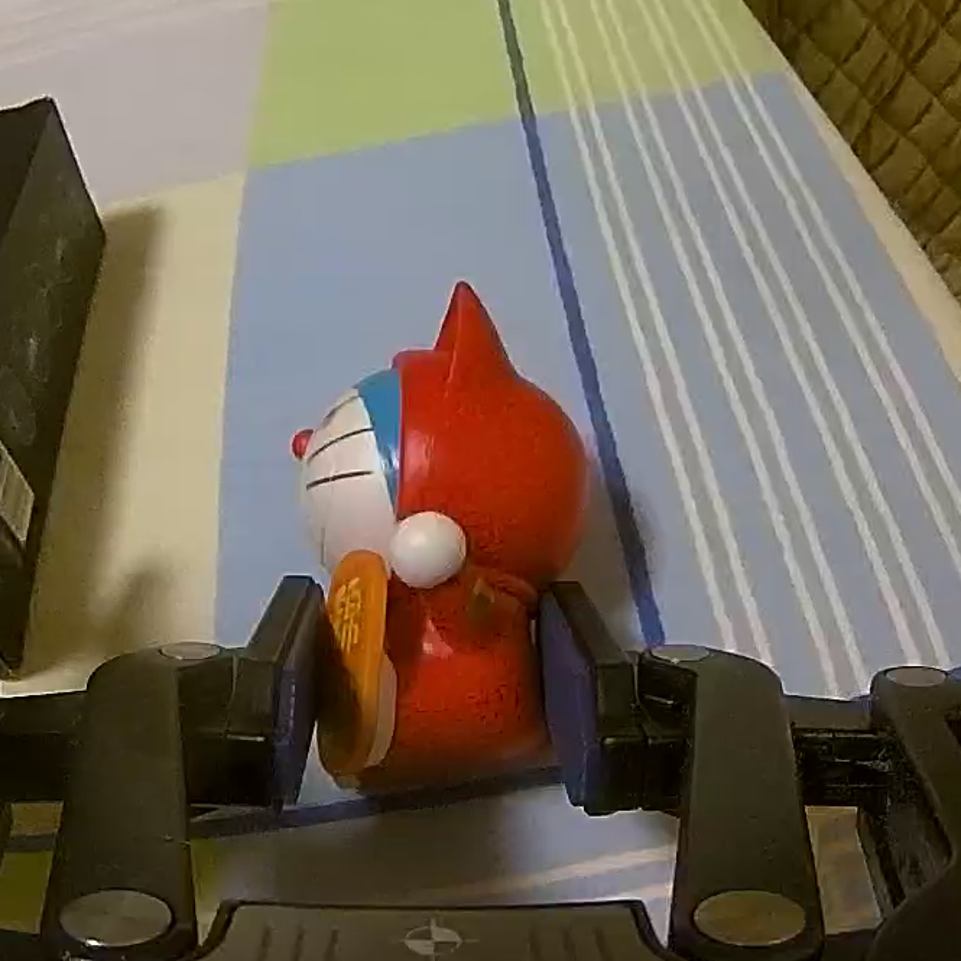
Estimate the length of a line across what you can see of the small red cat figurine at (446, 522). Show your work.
Actual size ≈ 5.6 cm
Opposite edges: (430, 350), (469, 770)
Size in pixels = √((469 - 430)² + (770 - 350)²) = 422 px
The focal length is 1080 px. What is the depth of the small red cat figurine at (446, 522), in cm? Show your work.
Depth = focal length × actual size / size in pixels = 1080 × 5.6 / 422 = 14.3 cm
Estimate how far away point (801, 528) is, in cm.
18.4
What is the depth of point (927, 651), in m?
0.16
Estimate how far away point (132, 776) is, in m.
0.07
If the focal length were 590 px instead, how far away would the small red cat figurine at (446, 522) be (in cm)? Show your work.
Depth = focal length × actual size / size in pixels = 590 × 5.6 / 422 = 7.8 cm
